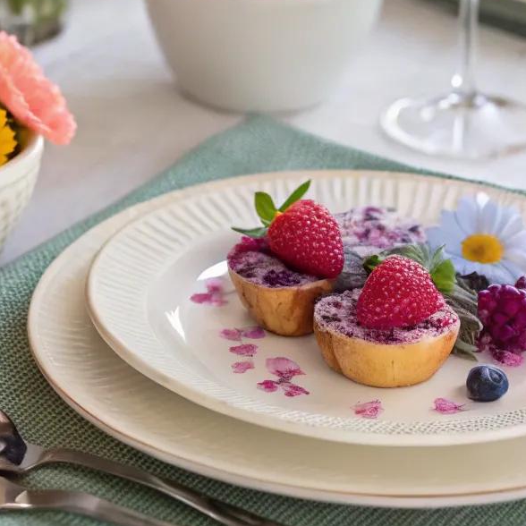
Query: How far does the bowl of mixed berries @ (260, 4) lie from the point of view of this shot? No need to be exact.
Result: approx. 121 cm
